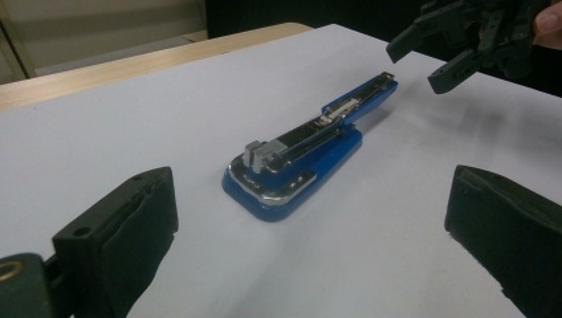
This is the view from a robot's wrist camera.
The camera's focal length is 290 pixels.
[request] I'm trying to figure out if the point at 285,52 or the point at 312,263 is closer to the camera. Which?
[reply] The point at 312,263 sits closer.
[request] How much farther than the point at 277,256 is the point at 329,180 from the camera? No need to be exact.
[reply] by 5 cm
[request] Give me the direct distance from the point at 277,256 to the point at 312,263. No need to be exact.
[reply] They're about 2 cm apart.
